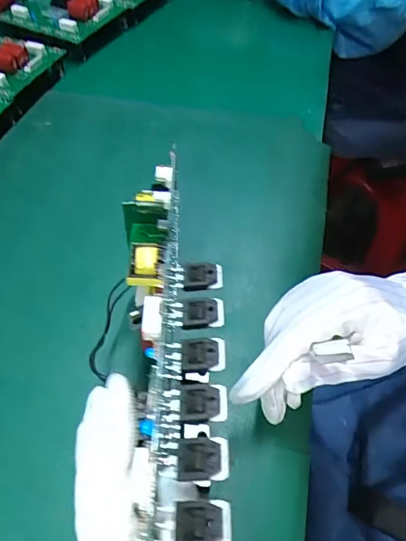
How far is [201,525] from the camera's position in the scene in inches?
6.34

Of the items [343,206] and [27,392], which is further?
[343,206]

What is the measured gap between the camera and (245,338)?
346 millimetres

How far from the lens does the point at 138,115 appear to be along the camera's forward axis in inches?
20.70

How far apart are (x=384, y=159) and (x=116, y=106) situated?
55.3 centimetres

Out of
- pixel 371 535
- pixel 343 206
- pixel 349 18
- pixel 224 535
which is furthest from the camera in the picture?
pixel 343 206

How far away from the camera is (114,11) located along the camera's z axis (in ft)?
2.01

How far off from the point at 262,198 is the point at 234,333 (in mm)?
163

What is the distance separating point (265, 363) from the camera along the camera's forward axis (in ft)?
0.86

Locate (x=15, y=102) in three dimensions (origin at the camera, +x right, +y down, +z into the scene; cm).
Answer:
(-20.5, -18.4, 49.4)

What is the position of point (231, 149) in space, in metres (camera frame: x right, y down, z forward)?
(0.031, -0.133, 0.501)

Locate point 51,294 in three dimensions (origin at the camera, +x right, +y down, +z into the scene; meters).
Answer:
(-0.121, 0.020, 0.360)

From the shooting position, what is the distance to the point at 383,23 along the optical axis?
65.3 centimetres

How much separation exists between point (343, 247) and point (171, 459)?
150.1 cm

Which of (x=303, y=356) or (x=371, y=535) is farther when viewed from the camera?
(x=371, y=535)

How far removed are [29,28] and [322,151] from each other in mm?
409

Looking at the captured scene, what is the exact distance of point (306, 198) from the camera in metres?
0.46

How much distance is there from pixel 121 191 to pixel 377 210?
1.25 metres

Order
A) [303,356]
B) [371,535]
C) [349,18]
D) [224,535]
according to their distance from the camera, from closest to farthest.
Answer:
[224,535], [303,356], [371,535], [349,18]

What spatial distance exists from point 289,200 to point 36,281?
0.25 m

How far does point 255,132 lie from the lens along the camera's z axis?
1.682ft

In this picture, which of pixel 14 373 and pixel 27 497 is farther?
pixel 14 373

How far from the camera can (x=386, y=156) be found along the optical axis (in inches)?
33.83
